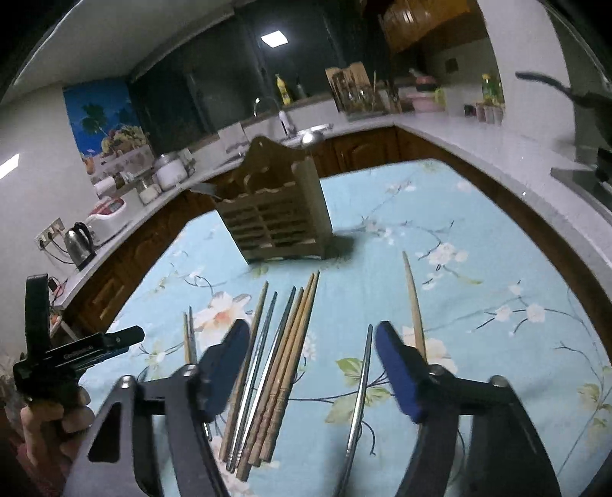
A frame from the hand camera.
- Find the difference in distance from the camera, the point at (288, 68) versus the point at (165, 319).
- 1086 mm
- Let me know the depth of the point at (409, 116).
- 1095 mm
- So how far away from us is the point at (343, 361) in this picture?
- 200 mm
- How far from the point at (343, 361) is the point at (409, 116)?
- 1411 mm
- How far from the camera would you say the point at (122, 212) is?
- 1027 mm
- Estimate the camera's range to the point at (321, 366).
- 203 mm
- Checking: how far is the point at (155, 361) from my camera right now?
- 260 mm
- Quick check: how far is the point at (321, 366) from the point at (122, 212)?
- 1431 mm
